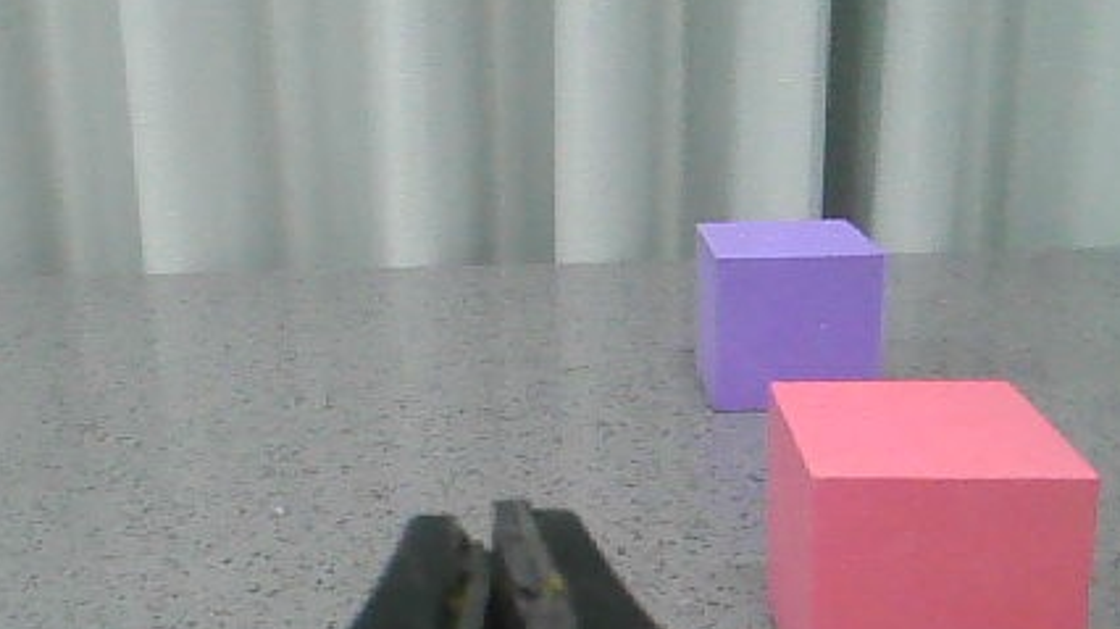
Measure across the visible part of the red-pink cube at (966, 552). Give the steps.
Physical size ≈ 7.4 cm
Edges: (771, 552), (1092, 552)
Size in pixels = 1092 − 771 = 321 px
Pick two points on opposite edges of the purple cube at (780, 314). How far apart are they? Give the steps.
Physical size ≈ 6.6 cm
Edges: (700, 314), (882, 314)
Size in pixels = 882 − 700 = 182 px
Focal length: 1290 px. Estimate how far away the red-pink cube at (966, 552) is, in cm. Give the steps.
Depth = focal length × physical size ÷ size in pixels = 1290 × 7.4 ÷ 321 = 29.7 cm
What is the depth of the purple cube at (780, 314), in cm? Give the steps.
Depth = focal length × physical size ÷ size in pixels = 1290 × 6.6 ÷ 182 = 46.8 cm
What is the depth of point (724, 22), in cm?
69.7
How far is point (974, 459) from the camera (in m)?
0.283
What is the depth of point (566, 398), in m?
0.503
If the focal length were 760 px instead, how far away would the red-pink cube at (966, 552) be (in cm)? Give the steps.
Depth = focal length × physical size ÷ size in pixels = 760 × 7.4 ÷ 321 = 17.5 cm
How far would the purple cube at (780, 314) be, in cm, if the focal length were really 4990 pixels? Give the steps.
Depth = focal length × physical size ÷ size in pixels = 4990 × 6.6 ÷ 182 = 181.0 cm
